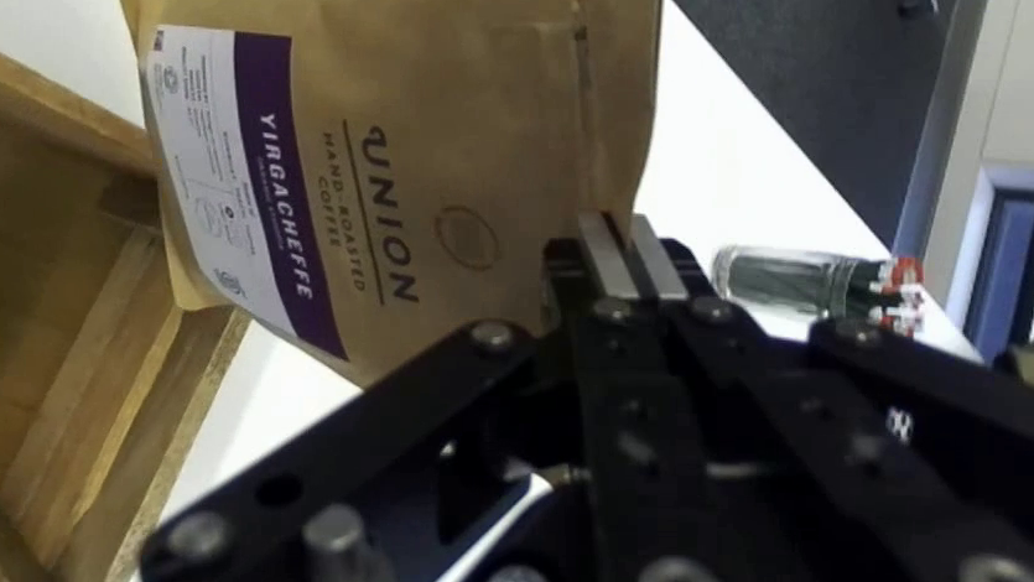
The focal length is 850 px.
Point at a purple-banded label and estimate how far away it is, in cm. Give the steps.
Location: (264, 95)
Opposite edges: (256, 34), (310, 344)
Apparent size = sqrt((310 - 256)^2 + (344 - 34)^2) = 315 px
Real size: about 8.8 cm
Depth = focal length * real size / apparent size = 850 * 8.8 / 315 = 23.7 cm
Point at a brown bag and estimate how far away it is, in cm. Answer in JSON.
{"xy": [357, 238], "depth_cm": 21.4}
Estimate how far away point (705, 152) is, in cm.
87.6
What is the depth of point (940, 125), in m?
3.25
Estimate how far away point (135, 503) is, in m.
0.36
